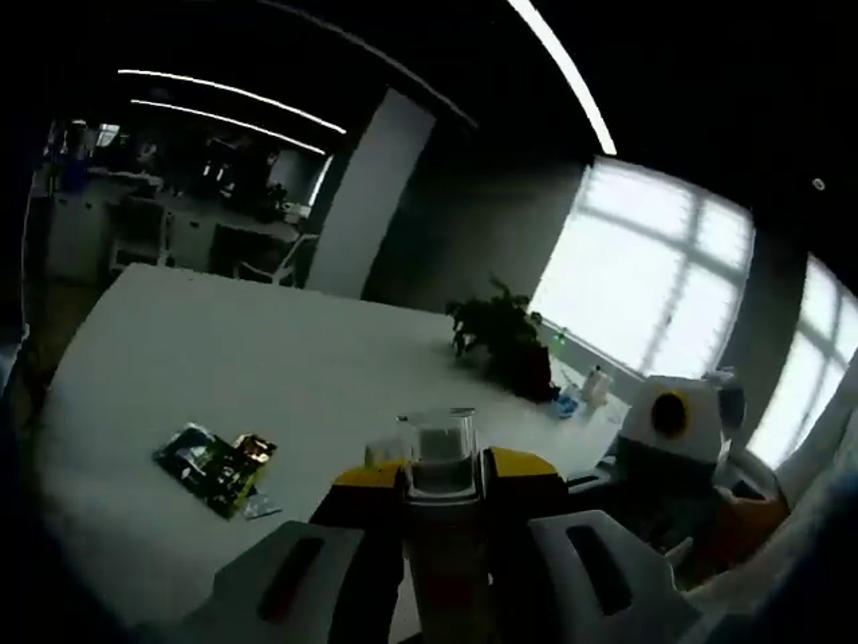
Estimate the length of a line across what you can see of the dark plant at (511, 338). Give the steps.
Actual size: about 45.7 cm
Edges: (454, 301), (548, 363)
Size in pixels = sqrt((548 - 454)^2 + (363 - 301)^2) = 113 px
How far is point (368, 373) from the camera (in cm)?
75.6
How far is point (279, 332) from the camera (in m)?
0.737
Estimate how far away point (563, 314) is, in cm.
236.7
